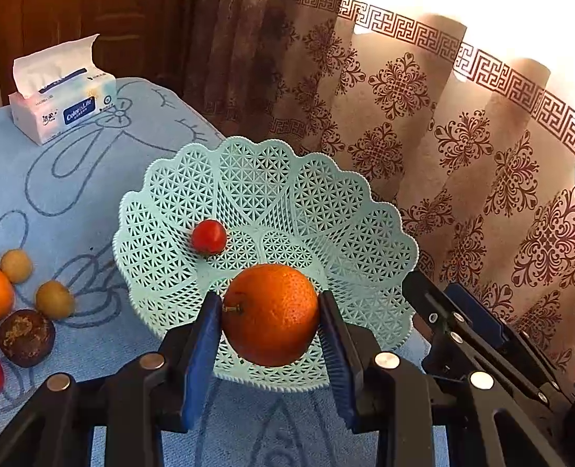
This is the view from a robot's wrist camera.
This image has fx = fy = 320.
i need the depth for the basket at (340, 212)
Use a full sentence.
=> The depth of the basket at (340, 212) is 289 millimetres.
Please tell me whether the spot at (470, 112) or the worktop at (11, 186) is farther from the camera. Use a full sentence.
=> As for the spot at (470, 112) and the worktop at (11, 186), the farther away is the spot at (470, 112).
depth of the curtain at (507, 186)
Use a full sentence.
=> In camera coordinates, the curtain at (507, 186) has a depth of 393 millimetres.
What's nearer the camera in this picture, the spot at (501, 202) or the spot at (352, 328)? Use a full sentence.
=> Of the spot at (501, 202) and the spot at (352, 328), the camera is closer to the spot at (352, 328).
